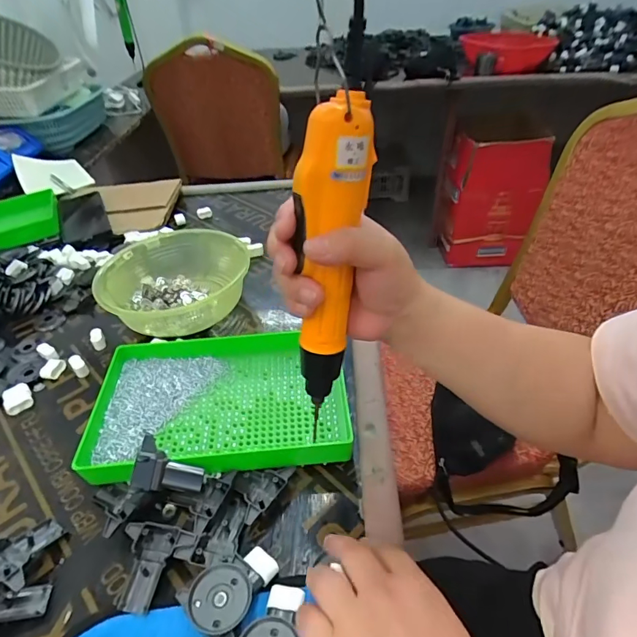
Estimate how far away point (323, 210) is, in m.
0.267
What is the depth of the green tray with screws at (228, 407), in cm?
44.3
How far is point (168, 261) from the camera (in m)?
0.573
